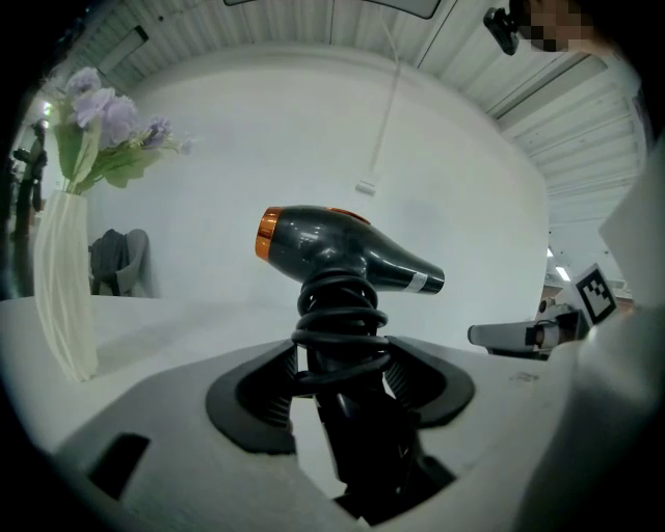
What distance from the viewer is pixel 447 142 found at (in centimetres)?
66.8

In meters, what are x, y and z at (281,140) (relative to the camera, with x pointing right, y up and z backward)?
(-0.256, 0.590, -0.610)

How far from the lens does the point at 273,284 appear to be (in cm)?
64.0

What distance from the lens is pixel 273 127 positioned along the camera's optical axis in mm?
601

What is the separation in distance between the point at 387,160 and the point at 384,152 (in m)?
0.048

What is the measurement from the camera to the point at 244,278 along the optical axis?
2.068 feet

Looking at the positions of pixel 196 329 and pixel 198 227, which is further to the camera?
pixel 198 227

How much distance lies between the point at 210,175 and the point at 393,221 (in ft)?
2.999

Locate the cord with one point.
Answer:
[339, 313]

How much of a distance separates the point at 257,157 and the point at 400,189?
0.689 meters

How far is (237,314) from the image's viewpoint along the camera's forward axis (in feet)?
1.256

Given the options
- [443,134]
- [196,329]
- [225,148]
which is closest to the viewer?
[196,329]

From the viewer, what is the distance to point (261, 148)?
0.605 m

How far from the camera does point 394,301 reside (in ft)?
2.243

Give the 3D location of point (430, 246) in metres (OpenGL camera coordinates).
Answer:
(0.461, 0.087, -0.685)

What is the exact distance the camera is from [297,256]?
0.132 metres

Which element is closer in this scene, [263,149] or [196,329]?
[196,329]

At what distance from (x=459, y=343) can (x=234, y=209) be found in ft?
4.620
